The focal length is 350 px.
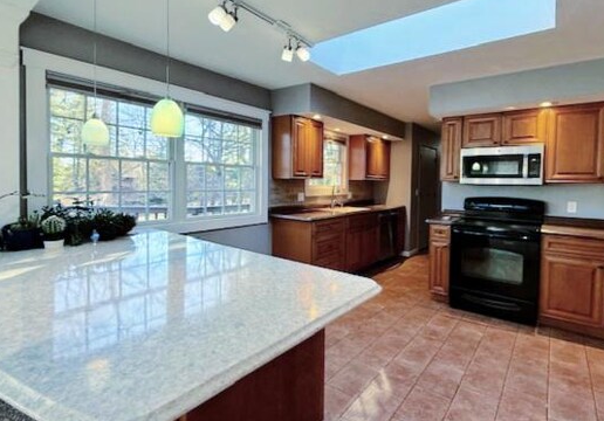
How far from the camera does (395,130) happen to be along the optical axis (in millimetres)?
5746

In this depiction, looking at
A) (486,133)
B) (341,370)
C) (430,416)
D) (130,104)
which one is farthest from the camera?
(486,133)

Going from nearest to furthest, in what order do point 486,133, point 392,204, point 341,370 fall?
point 341,370
point 486,133
point 392,204

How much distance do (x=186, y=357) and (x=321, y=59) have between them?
3049 mm

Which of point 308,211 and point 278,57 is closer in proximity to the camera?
point 278,57

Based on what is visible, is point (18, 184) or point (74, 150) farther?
point (74, 150)

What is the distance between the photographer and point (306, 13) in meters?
2.34

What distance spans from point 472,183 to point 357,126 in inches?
69.9

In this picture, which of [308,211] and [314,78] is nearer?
[314,78]

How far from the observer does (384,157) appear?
20.1ft

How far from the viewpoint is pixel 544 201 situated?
3.67 metres

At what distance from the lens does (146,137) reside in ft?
10.5

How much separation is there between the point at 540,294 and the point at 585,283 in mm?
365

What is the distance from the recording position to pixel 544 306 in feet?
10.4

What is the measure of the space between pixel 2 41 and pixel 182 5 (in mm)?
1083

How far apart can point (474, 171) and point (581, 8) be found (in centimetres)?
188

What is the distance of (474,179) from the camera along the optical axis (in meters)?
3.80

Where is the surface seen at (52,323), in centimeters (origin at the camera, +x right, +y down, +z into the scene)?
(-76, 34, 108)

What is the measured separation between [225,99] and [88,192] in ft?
5.38

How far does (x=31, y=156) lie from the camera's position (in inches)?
97.3

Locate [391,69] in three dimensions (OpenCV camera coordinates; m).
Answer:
(0.85, -1.33, 3.29)

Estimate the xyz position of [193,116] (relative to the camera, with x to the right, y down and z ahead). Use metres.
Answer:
(-1.09, -0.95, 3.56)

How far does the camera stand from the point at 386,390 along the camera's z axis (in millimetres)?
2218
